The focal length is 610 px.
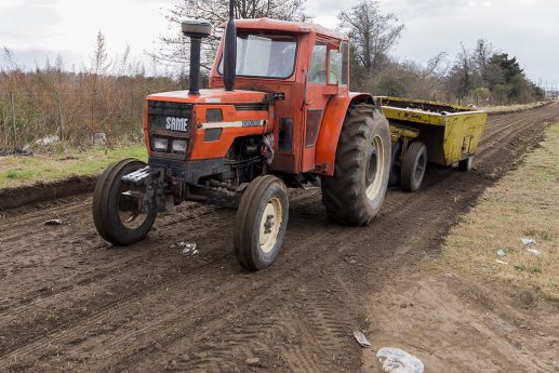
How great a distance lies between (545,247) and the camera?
257 inches

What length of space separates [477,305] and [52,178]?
6.51 metres

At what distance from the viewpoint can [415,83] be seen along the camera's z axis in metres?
33.8

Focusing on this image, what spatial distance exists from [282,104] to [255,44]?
77 cm

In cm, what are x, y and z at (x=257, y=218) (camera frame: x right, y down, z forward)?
(-18, 27, 534)

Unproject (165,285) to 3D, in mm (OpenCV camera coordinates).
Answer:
(-925, 810, 5222)

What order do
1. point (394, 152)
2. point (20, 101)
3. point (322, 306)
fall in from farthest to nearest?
point (20, 101)
point (394, 152)
point (322, 306)

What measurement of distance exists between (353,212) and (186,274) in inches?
92.0

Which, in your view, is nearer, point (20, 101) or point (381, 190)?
point (381, 190)

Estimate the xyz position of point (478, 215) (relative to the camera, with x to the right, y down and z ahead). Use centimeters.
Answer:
(263, 38, 798)

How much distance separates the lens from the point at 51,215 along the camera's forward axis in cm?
771

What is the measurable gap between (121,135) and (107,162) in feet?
13.3

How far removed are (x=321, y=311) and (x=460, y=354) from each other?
3.58 ft

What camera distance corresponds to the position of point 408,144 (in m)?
10.1

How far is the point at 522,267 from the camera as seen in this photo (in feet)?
19.0

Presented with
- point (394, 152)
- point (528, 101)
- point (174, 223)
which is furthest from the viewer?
point (528, 101)

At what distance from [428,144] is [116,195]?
6125mm

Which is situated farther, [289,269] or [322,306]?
[289,269]

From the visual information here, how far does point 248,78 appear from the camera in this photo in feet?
21.5

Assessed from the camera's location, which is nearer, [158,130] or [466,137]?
[158,130]

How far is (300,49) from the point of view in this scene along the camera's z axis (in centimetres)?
643

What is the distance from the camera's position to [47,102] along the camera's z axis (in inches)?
542

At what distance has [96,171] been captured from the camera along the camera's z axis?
10.0 m
